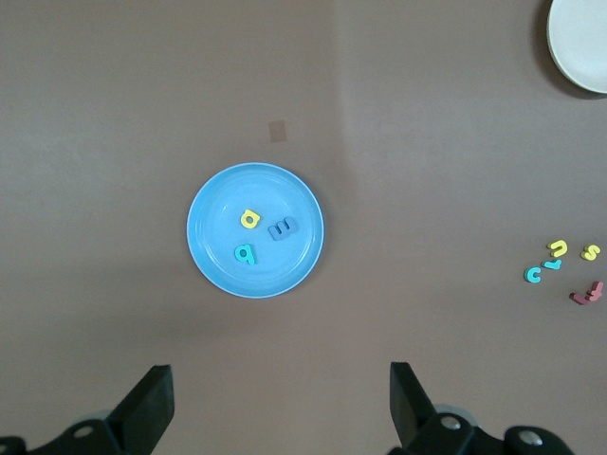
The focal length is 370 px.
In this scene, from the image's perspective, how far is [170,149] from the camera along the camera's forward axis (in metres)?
0.541

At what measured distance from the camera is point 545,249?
0.579 meters

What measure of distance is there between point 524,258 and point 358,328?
28.4cm

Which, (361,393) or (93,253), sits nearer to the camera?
(93,253)

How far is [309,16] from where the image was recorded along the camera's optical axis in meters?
0.528

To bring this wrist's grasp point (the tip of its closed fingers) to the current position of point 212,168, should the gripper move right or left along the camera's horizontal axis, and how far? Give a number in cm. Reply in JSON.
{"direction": "left", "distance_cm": 12.9}

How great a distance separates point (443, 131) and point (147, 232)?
47.2cm

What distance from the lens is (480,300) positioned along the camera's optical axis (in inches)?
22.97

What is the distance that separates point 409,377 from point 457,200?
1.593 ft

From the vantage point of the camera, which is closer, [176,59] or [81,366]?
[176,59]

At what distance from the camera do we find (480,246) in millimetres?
574

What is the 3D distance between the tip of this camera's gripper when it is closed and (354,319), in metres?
0.430

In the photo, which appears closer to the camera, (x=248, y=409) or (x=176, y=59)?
(x=176, y=59)

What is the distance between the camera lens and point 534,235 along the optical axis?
57.6cm

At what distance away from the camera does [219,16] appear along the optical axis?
20.61 inches

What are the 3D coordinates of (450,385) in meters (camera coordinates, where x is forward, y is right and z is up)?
(0.596, 0.236, -0.251)

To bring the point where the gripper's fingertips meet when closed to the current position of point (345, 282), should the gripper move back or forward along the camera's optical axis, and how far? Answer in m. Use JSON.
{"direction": "forward", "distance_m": 0.407}

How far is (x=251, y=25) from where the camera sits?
20.73 inches

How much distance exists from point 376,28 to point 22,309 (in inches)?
26.72

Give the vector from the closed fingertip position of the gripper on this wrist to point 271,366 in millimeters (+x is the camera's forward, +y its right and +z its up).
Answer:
(417, -45, -151)

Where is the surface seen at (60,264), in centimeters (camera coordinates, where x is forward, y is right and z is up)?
(55.2, -37.3, -5.1)

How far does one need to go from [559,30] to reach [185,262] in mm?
649

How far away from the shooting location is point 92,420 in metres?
0.109

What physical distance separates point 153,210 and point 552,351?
0.674 meters

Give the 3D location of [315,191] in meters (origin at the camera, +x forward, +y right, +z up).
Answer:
(0.556, 0.013, 0.060)
